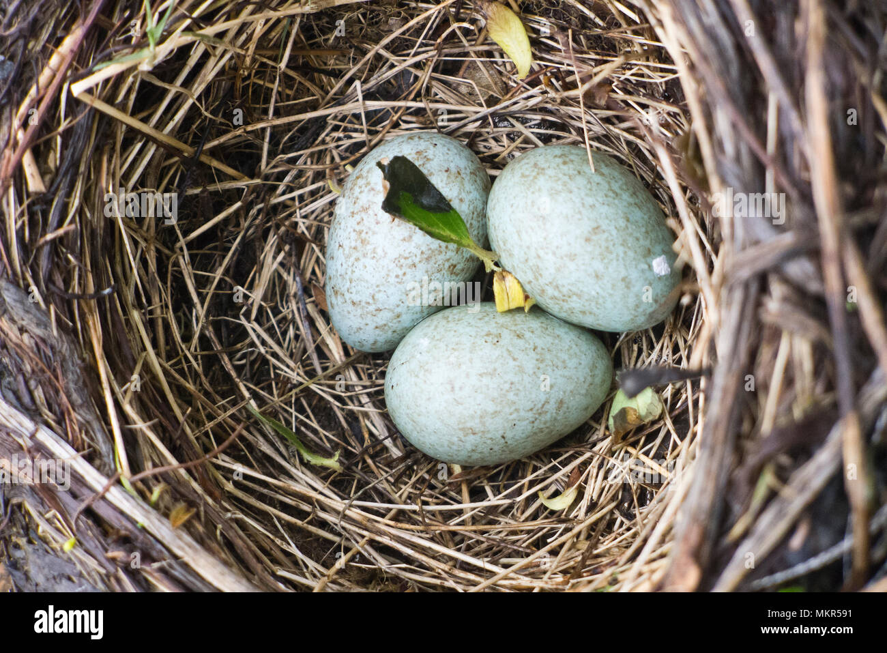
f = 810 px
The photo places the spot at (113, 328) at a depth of 10.2 centimetres.
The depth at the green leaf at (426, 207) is 10.4 centimetres.
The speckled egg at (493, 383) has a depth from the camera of 10.0 centimetres.
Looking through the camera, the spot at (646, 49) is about 10.1 centimetres away.
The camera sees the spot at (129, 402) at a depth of 9.8 centimetres.
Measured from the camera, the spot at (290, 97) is 11.9 centimetres away.
